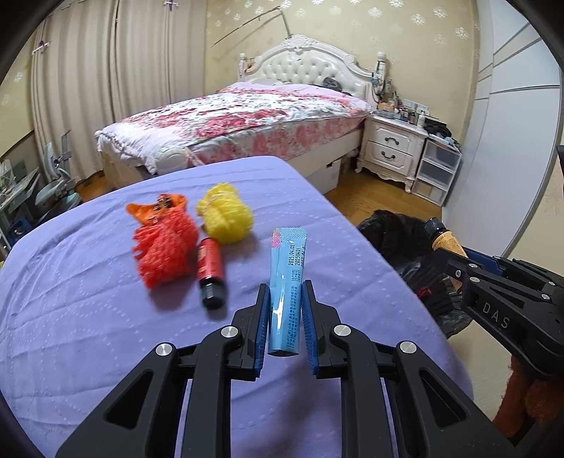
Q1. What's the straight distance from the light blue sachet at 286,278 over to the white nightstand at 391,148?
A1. 181.1 centimetres

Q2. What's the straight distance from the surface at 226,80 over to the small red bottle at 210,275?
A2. 347.1 centimetres

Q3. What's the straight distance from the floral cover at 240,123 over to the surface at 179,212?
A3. 65.2 centimetres

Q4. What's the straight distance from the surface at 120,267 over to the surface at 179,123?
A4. 73.8 centimetres

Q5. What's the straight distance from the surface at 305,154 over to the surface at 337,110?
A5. 44.4 centimetres

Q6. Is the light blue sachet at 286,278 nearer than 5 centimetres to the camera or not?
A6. no

